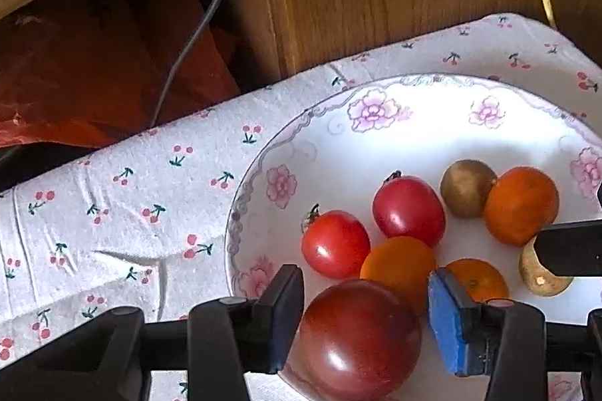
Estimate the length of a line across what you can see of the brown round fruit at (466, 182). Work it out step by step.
Actual size ≈ 2.7 cm
Edge pixels: (454, 215), (476, 160)
Apparent size = sqrt((476 - 454)^2 + (215 - 160)^2) = 59 px
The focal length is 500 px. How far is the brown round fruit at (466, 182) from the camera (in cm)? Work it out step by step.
Depth = focal length * actual size / apparent size = 500 * 2.7 / 59 = 22.9 cm
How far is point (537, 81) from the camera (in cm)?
29.5
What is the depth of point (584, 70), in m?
0.300
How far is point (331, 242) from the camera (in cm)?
19.7
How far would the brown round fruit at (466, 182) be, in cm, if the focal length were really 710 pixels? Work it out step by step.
Depth = focal length * actual size / apparent size = 710 * 2.7 / 59 = 32.5 cm
